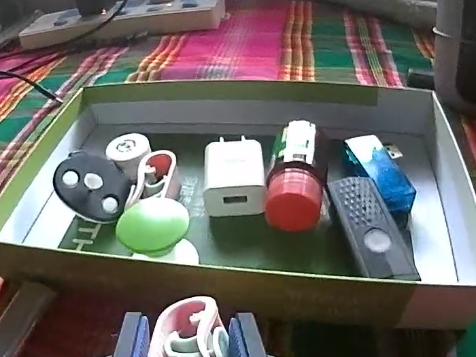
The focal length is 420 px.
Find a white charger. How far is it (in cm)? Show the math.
Position in the image: (232, 178)
Opposite edges: (204, 177), (264, 177)
Apparent size = 264 − 204 = 60 px
Real size ≈ 3.1 cm
Depth = focal length × real size ÷ apparent size = 420 × 3.1 ÷ 60 = 21.7 cm
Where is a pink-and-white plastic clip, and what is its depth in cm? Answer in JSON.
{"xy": [190, 349], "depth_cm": 12.1}
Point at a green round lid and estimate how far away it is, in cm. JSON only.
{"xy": [154, 228], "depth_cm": 18.1}
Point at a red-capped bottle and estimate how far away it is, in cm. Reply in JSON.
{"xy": [295, 179], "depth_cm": 19.2}
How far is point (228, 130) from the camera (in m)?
0.27
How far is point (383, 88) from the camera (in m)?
0.23
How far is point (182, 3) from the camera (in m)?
0.42
